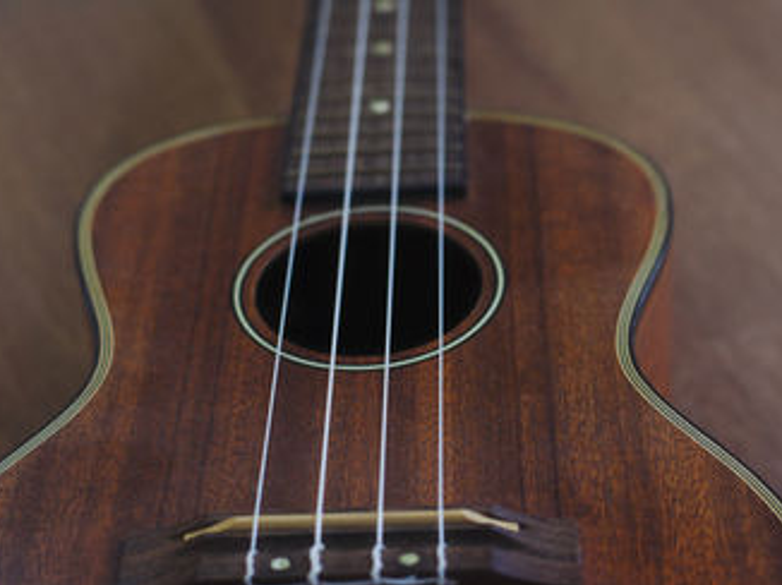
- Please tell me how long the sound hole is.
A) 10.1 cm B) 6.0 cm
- B
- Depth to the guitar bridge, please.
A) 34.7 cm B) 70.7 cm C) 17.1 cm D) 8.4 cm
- A
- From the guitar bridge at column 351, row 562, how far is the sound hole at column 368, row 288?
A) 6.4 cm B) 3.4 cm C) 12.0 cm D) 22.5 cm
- C
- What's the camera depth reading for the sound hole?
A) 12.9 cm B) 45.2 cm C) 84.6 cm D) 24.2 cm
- B
